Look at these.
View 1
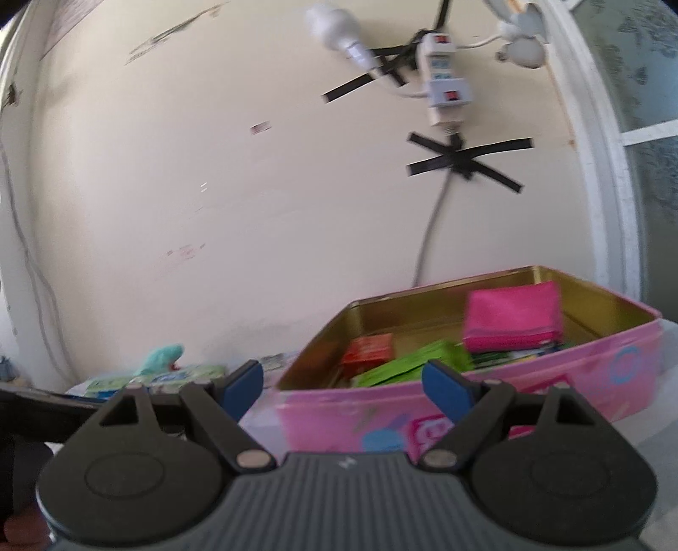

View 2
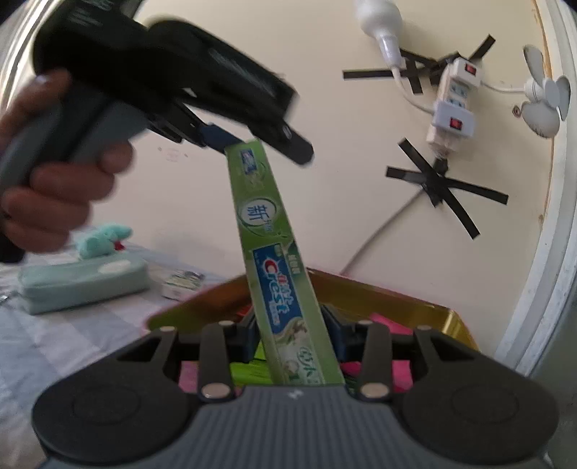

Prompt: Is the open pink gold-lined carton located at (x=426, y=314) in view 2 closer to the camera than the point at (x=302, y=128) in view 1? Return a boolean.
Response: true

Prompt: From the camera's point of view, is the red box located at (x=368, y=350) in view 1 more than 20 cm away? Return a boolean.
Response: true

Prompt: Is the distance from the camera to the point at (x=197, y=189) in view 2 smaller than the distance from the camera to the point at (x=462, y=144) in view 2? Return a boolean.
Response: false

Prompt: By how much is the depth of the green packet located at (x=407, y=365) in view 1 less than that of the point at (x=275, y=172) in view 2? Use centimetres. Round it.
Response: 18 cm

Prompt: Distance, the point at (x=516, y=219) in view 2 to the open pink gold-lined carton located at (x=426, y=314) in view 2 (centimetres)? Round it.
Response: 25 cm

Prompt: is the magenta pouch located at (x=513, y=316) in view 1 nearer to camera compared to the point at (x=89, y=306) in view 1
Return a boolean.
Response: true

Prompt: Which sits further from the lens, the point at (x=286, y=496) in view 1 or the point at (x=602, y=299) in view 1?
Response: the point at (x=602, y=299) in view 1

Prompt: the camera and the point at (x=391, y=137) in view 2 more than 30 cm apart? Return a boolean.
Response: true

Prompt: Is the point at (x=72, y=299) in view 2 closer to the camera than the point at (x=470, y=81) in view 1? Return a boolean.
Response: true

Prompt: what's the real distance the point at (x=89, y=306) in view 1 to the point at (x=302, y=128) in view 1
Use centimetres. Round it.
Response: 64 cm

